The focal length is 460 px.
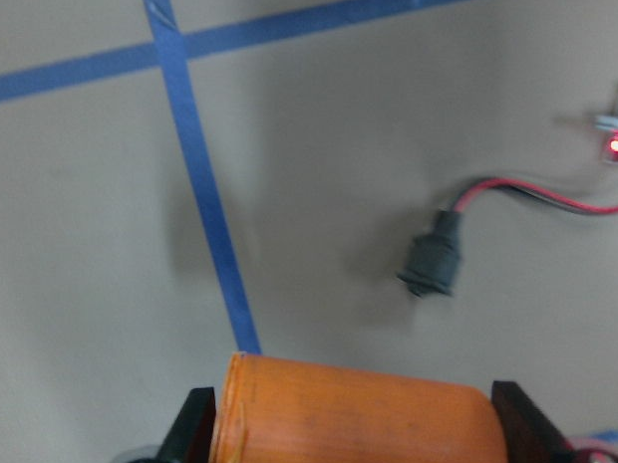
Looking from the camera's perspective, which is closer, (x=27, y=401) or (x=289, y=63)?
(x=289, y=63)

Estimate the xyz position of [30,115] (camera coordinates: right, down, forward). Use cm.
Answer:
(-11.4, -4.7, 19.0)

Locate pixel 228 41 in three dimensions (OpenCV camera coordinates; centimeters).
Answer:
(-3.2, -7.7, 18.6)

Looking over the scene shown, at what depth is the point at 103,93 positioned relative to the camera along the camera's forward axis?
189 millimetres

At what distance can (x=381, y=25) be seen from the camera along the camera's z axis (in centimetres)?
18.7

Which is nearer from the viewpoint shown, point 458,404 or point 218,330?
point 458,404

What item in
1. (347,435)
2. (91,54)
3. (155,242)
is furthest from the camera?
(155,242)

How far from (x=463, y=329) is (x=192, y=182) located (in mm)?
145

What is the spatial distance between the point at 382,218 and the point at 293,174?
0.147 feet

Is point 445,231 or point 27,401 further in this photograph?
point 27,401

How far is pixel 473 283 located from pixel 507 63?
0.099 m

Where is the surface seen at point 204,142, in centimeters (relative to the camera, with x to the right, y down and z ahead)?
(-4.4, -3.8, 19.6)

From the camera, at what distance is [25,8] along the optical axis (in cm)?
17.9

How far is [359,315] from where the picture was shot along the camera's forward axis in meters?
0.222

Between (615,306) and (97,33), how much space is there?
0.266 m

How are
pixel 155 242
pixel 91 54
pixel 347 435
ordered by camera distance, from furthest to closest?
pixel 155 242, pixel 91 54, pixel 347 435

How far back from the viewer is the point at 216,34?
0.608 ft

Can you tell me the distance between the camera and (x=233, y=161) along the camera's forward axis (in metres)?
0.199

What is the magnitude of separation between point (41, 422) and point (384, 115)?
21.9 centimetres

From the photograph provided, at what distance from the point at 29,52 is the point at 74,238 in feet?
0.254

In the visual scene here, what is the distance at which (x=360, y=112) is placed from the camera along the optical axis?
0.196m

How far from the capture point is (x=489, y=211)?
0.209 meters

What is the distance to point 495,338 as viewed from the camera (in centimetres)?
22.6
